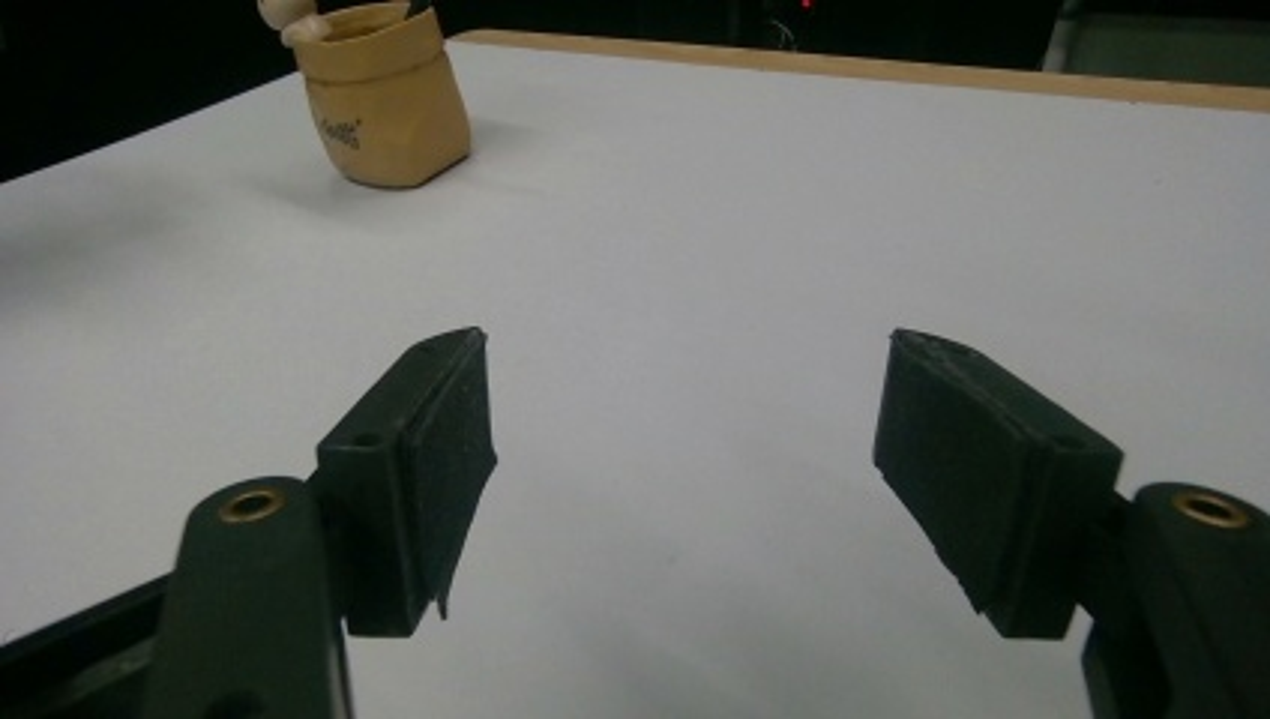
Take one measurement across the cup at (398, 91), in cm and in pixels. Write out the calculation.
Physical span ≈ 7.7 cm
Endpoints: (313, 118), (453, 74)
Span in the image = √((453 − 313)² + (118 − 74)²) = 147 px
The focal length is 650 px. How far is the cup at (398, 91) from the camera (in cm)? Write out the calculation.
Depth = focal length × physical span / span in the image = 650 × 7.7 / 147 = 34.0 cm
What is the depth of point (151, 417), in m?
0.228
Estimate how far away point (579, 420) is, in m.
0.200
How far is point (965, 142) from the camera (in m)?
0.306
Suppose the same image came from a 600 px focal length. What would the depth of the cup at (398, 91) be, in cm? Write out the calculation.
Depth = focal length × physical span / span in the image = 600 × 7.7 / 147 = 31.4 cm
